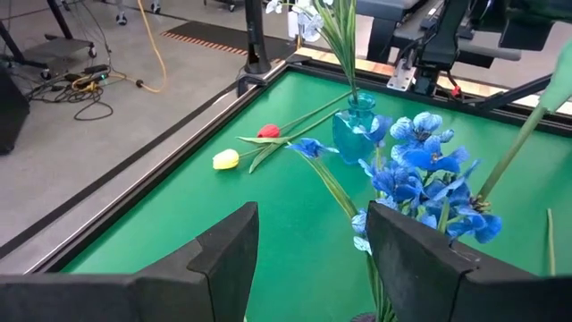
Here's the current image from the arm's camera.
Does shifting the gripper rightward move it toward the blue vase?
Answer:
Yes
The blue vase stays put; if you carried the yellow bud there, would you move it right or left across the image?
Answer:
Right
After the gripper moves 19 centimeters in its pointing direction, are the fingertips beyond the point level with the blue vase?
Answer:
No
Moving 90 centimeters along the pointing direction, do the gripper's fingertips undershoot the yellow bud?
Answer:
No
